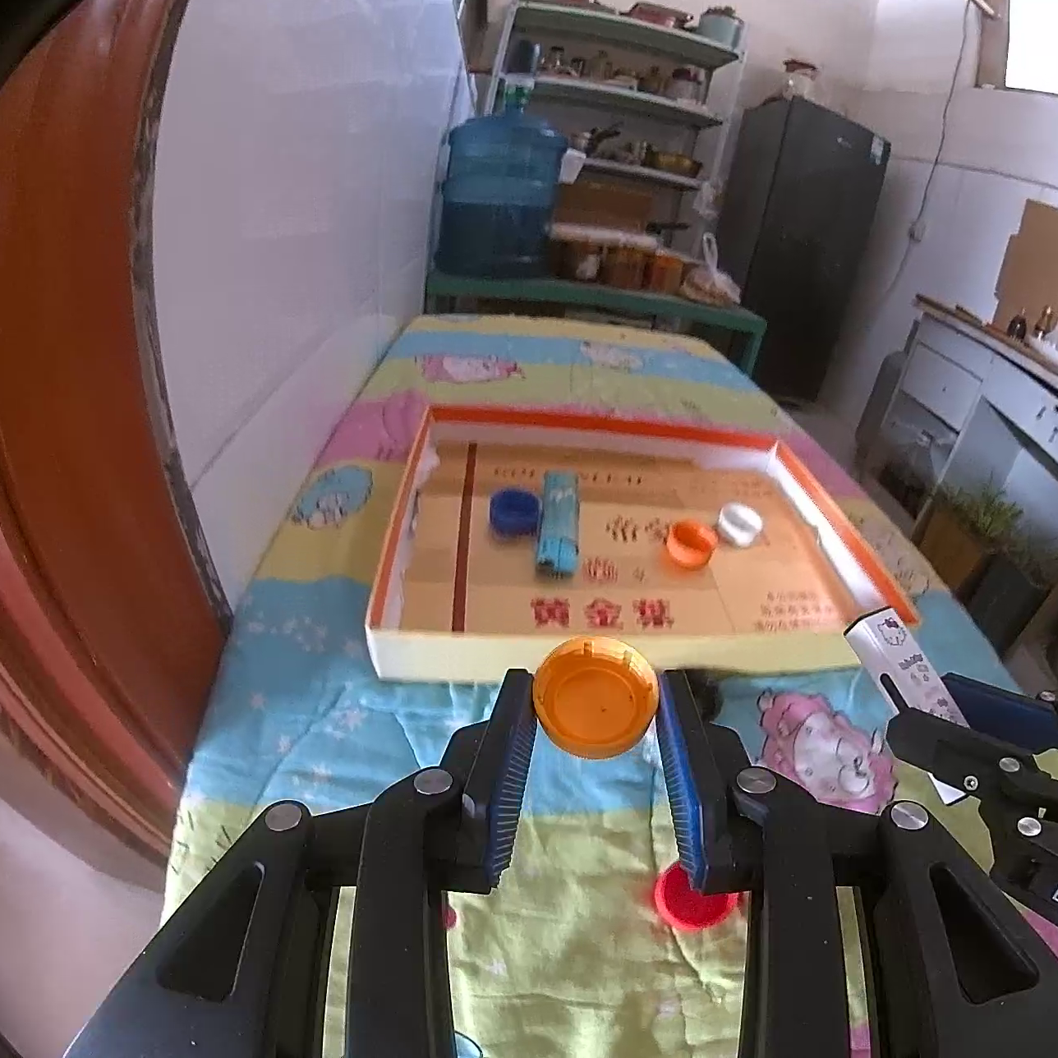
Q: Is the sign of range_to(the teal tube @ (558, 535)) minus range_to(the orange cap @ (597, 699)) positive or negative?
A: positive
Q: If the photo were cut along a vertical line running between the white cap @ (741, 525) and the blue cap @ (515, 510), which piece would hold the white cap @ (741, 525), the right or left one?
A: right
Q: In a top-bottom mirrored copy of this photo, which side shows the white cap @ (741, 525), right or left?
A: right
